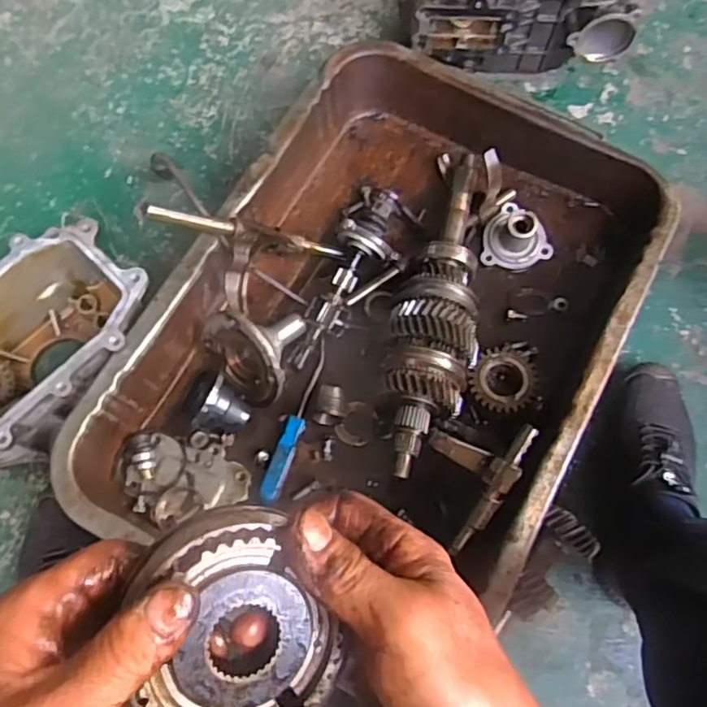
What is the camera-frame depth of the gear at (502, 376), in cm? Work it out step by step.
Edge pixels: (468, 382), (537, 382)
Real size across the view: about 7.7 cm
Apparent size = 537 - 468 = 69 px
Focal length: about 640 px
Depth = focal length * real size / apparent size = 640 * 7.7 / 69 = 71.4 cm
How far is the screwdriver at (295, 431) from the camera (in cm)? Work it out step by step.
Edge pixels: (324, 337), (263, 503)
Real size across the view: about 19.6 cm
Apparent size = sqrt((324 - 263)^2 + (503 - 337)^2) = 177 px
Depth = focal length * real size / apparent size = 640 * 19.6 / 177 = 70.9 cm
